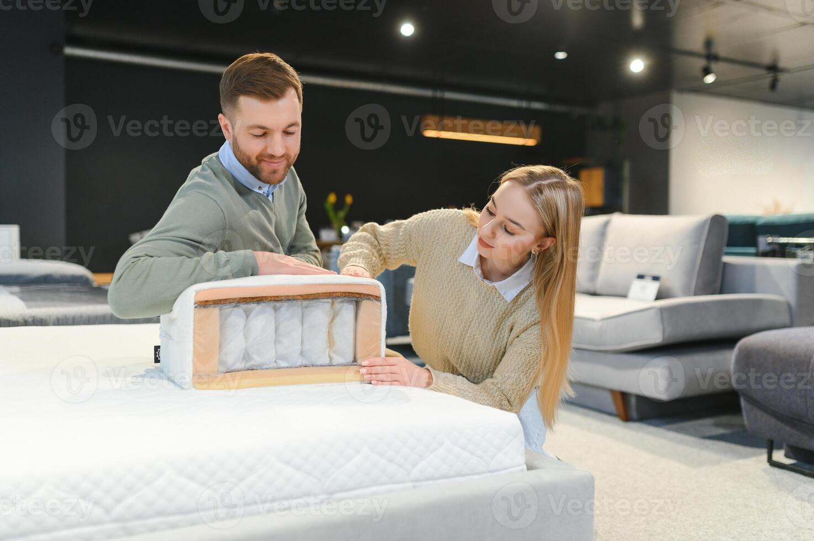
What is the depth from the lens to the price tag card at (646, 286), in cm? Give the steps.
Edges: (629, 288), (659, 288)
Physical size across the view ≈ 16.8 cm
Size in the image = 659 − 629 = 30 px
Focal length ≈ 660 px
Depth = focal length × physical size ÷ size in the image = 660 × 16.8 ÷ 30 = 369.6 cm
